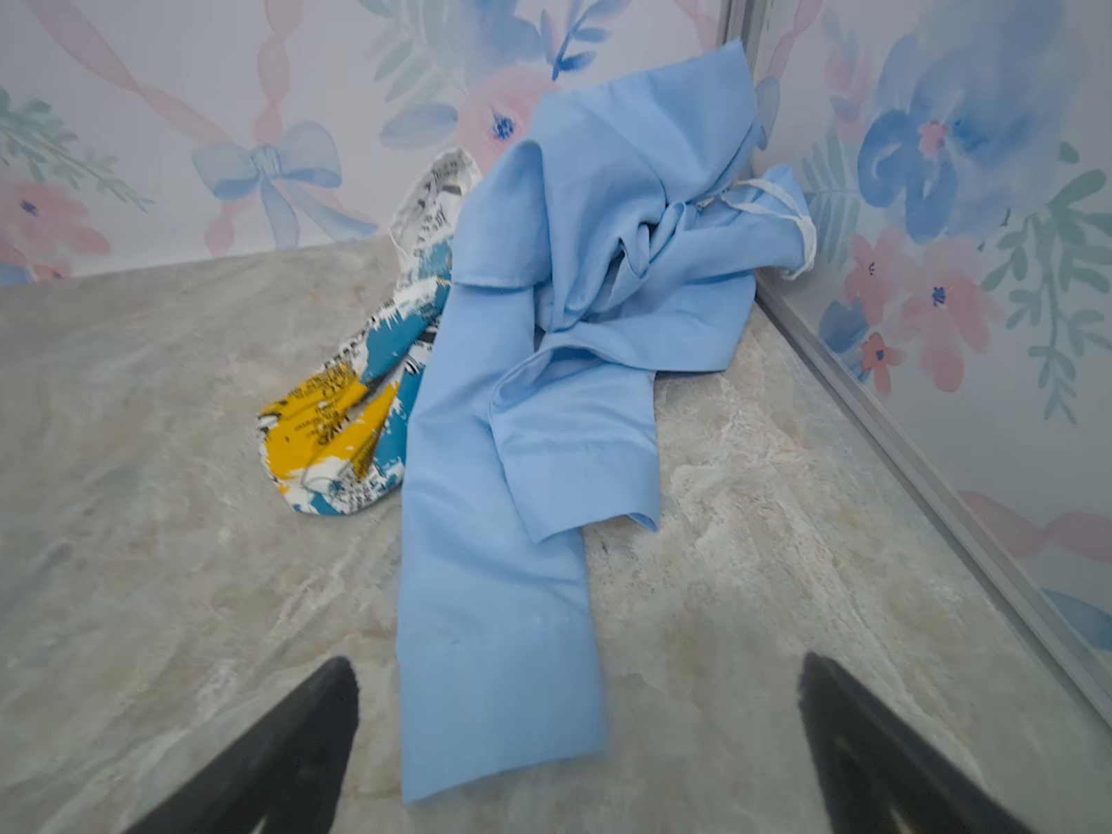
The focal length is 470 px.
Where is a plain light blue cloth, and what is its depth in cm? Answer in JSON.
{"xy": [594, 258], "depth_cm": 31.3}
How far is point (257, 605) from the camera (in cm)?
25.7
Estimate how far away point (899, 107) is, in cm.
34.3
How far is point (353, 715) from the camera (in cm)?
9.2
